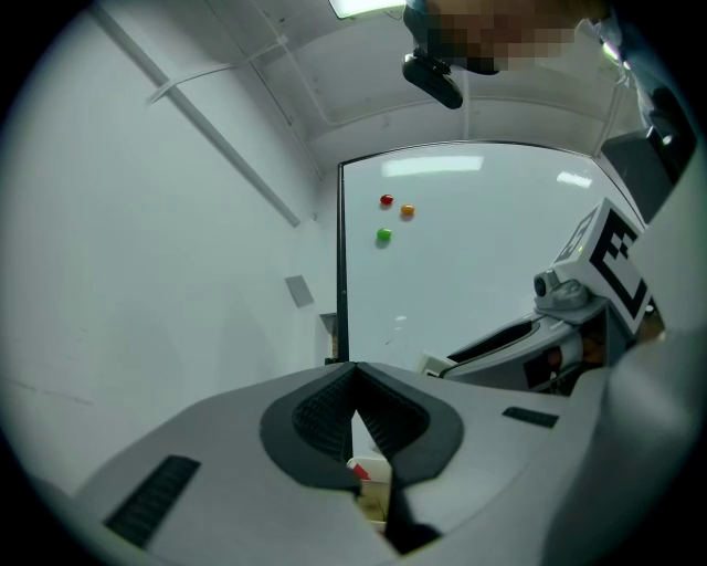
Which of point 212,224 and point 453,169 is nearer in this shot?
point 453,169

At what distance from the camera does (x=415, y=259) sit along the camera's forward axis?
11.26 inches

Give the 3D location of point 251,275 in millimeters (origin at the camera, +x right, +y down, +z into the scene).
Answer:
(-546, -38, 801)

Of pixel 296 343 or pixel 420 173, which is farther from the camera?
pixel 296 343

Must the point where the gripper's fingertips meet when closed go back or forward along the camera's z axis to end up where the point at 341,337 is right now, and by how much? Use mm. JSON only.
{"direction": "forward", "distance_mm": 160}

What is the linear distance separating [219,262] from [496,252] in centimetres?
95.1

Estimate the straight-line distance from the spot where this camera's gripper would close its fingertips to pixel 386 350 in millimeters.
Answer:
150

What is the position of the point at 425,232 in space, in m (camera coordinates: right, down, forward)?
(0.138, -0.097, 0.300)

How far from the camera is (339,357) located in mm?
257

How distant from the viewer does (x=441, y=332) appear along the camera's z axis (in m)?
0.23

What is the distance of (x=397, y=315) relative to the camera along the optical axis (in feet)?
0.85

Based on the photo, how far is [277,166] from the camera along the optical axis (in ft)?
3.40

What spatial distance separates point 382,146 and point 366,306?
78.04 inches

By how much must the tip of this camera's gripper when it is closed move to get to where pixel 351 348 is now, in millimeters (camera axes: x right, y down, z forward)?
(-12, 54, 150)

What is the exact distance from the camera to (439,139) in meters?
1.38

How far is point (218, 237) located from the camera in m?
0.64

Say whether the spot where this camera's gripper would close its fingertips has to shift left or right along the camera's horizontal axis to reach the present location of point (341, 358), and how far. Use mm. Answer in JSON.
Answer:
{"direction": "left", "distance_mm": 28}

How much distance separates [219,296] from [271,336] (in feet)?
1.17

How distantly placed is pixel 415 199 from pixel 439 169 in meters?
0.14

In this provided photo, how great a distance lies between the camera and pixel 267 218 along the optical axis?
0.99 metres

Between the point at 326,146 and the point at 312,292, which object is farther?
the point at 326,146

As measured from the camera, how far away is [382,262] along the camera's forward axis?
0.995ft

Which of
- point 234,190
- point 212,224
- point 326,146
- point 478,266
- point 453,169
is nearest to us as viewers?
point 478,266

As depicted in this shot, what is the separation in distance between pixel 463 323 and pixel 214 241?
0.93 metres

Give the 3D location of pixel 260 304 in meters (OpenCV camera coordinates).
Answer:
(-0.506, 0.116, 0.822)

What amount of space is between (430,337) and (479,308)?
9.2 centimetres

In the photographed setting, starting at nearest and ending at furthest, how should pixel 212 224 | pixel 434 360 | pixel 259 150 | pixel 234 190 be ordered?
pixel 434 360 < pixel 212 224 < pixel 234 190 < pixel 259 150
